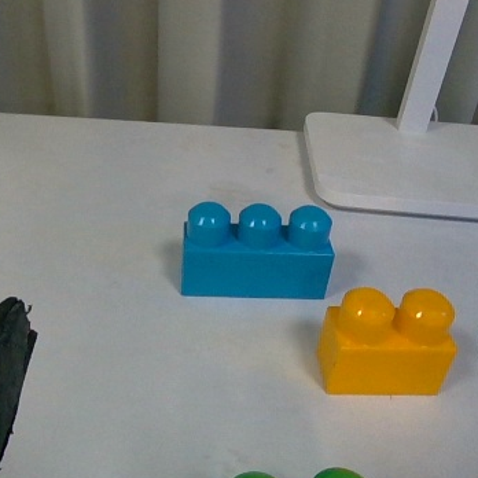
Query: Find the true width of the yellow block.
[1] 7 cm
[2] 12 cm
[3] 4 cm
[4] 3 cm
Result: 1
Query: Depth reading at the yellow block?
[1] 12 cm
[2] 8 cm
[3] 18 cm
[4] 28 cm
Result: 4
